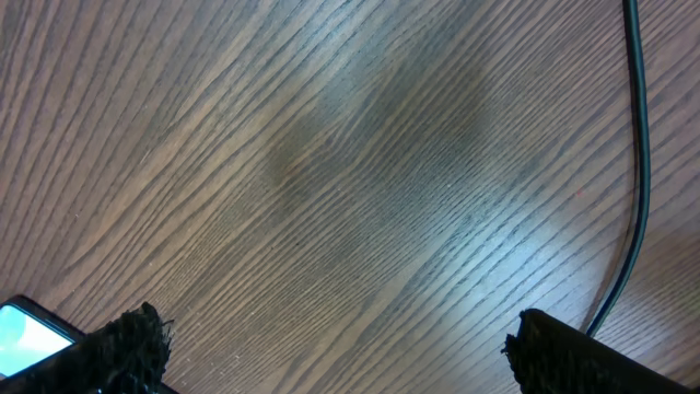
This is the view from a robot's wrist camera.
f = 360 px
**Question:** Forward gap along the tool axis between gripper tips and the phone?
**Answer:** 11.7 centimeters

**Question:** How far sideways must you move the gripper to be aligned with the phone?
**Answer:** 22.6 centimeters to the left

